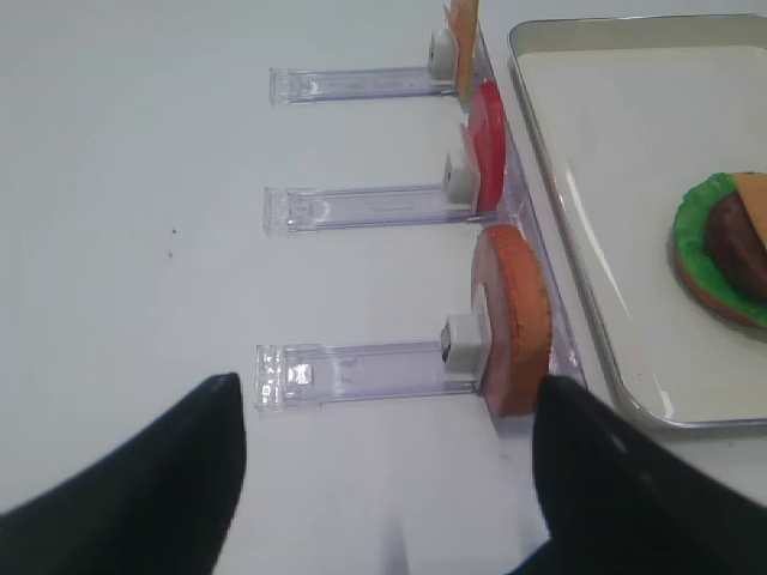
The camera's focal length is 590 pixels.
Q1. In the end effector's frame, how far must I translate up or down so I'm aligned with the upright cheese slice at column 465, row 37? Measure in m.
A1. 0.064 metres up.

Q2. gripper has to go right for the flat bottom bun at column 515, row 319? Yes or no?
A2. Yes.

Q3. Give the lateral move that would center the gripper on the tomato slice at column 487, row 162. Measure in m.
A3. 0.067 metres right.

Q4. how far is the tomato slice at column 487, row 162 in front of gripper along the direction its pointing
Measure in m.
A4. 0.267 metres.

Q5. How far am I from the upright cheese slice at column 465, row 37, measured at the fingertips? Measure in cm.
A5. 38.2 centimetres.

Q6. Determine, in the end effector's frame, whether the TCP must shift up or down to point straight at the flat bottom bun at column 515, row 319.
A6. Down.

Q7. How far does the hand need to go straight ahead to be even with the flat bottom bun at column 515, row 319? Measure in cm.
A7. 12.4 centimetres.

